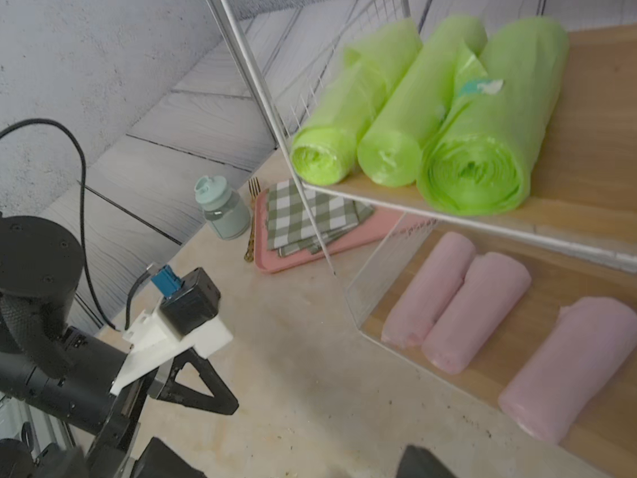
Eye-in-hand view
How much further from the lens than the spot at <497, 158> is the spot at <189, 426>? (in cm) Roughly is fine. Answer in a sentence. The camera's distance to the spot at <189, 426> is greater than its distance to the spot at <497, 158> by 29 cm.
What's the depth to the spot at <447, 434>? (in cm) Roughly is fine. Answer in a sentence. From the lens, the spot at <447, 434> is about 43 cm away.
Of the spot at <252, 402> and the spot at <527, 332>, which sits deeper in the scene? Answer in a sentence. Of the spot at <252, 402> and the spot at <527, 332>, the more distant from the viewpoint is the spot at <252, 402>.
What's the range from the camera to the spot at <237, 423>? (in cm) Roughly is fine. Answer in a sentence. From the lens, the spot at <237, 423> is about 49 cm away.
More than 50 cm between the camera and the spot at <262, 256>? yes
